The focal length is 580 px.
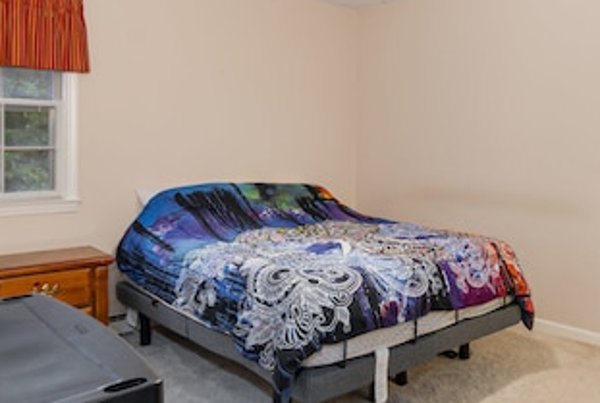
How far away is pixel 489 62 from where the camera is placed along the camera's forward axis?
391 centimetres

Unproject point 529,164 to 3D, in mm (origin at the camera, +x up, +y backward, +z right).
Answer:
(246, -3734, 1555)

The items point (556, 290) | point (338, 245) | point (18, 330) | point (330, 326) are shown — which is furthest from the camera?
point (556, 290)

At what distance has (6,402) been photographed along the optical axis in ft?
3.08

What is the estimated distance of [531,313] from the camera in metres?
3.04

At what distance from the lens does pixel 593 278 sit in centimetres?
344

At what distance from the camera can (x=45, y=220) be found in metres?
3.73

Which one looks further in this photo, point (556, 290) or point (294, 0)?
point (294, 0)

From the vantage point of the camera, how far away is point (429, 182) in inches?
175

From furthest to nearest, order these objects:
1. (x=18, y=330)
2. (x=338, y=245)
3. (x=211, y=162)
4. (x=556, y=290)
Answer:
(x=211, y=162), (x=556, y=290), (x=338, y=245), (x=18, y=330)

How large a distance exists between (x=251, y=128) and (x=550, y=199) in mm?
2250

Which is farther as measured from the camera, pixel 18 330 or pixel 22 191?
pixel 22 191

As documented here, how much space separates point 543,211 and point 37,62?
3.23 meters

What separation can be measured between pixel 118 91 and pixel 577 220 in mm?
3056

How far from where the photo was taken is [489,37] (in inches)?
154

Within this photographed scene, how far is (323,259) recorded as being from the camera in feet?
9.01

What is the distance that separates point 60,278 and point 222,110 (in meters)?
1.62

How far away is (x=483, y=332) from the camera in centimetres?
287

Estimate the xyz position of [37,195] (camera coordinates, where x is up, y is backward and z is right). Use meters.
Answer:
(0.05, -3.73, -1.54)

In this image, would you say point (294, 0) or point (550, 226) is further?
point (294, 0)

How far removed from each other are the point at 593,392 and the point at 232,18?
134 inches

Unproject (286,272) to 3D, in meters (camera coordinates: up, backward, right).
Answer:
(-0.29, -2.50, -0.04)

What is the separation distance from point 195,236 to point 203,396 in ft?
3.04
